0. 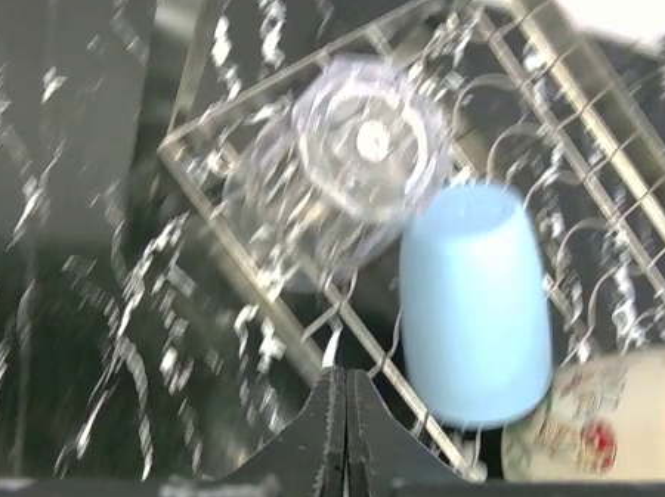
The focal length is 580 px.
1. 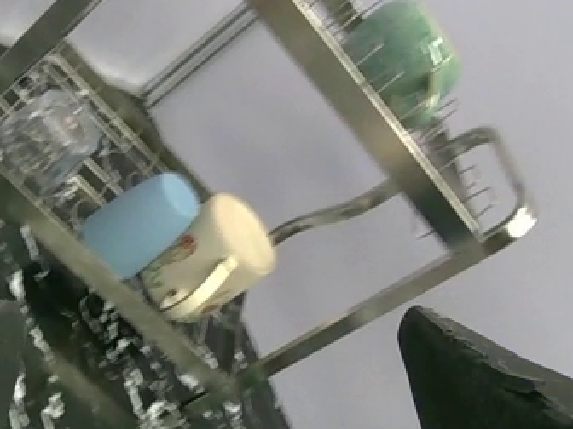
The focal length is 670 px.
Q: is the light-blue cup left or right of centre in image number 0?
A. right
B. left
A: A. right
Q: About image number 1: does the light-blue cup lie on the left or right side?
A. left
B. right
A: A. left
